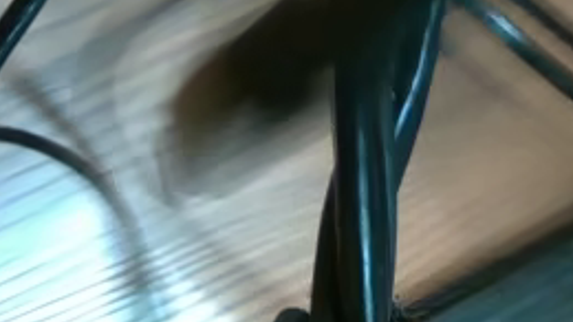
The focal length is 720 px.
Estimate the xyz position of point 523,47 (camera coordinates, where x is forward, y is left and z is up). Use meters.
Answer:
(0.309, -0.106, 0.051)

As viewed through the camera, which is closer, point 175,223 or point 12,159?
point 12,159

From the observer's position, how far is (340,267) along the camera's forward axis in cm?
8.6

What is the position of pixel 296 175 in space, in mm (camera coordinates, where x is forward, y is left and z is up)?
(288, -5, -5)

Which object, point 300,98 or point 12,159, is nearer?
point 12,159

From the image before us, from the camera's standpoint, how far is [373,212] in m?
0.086

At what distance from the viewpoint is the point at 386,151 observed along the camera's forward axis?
0.087 metres

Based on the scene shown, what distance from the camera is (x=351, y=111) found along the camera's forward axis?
88 millimetres

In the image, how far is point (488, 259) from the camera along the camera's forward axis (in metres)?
0.355

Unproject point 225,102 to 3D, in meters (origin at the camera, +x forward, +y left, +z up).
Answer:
(0.262, 0.021, 0.021)

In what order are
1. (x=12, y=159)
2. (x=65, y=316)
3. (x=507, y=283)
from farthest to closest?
1. (x=507, y=283)
2. (x=65, y=316)
3. (x=12, y=159)

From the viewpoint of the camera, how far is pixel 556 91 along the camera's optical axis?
0.329 meters

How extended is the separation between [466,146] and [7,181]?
0.614 feet

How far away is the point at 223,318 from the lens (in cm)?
30.3

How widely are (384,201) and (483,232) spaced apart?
0.275 m

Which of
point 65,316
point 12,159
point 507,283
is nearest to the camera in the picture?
point 12,159

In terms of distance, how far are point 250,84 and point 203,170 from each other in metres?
0.036

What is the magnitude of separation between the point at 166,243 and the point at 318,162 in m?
0.066

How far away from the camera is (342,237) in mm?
86

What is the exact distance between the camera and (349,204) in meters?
0.086

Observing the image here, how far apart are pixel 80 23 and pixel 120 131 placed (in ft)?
0.131
